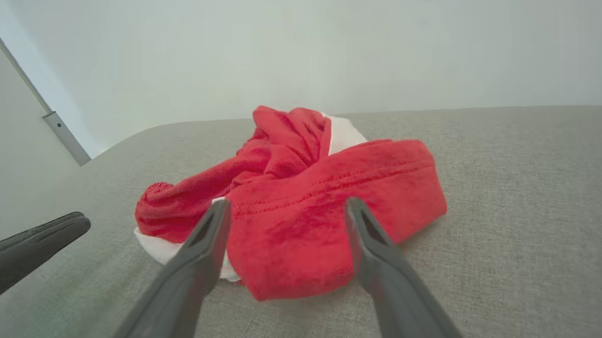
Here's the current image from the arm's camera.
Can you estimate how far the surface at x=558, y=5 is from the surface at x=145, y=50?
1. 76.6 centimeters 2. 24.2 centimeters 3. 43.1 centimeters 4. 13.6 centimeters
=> 1
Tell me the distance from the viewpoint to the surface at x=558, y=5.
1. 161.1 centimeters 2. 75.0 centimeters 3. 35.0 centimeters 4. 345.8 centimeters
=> 3
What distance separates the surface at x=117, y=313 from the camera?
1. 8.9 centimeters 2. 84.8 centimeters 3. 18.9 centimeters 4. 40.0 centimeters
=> 3
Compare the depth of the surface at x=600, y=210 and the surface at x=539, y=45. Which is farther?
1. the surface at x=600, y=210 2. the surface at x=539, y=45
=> 2
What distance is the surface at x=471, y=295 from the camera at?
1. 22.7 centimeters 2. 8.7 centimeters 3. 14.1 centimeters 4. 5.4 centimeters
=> 3
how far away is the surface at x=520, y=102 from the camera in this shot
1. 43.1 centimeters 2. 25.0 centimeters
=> 1
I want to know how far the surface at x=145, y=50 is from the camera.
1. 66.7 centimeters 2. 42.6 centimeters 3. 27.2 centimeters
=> 1
